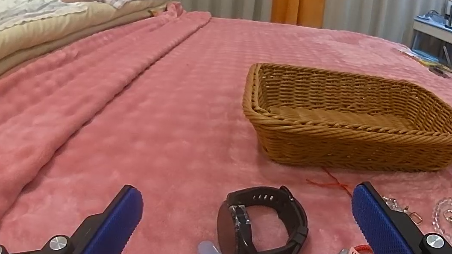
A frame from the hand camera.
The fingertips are seven centimetres off the bed.
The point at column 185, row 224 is zero centimetres above the bed.
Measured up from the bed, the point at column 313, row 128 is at six centimetres.
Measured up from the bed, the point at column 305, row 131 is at six centimetres.
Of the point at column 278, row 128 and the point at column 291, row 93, the point at column 291, row 93 is lower.
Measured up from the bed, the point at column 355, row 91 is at four centimetres.
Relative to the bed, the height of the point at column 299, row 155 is two centimetres.
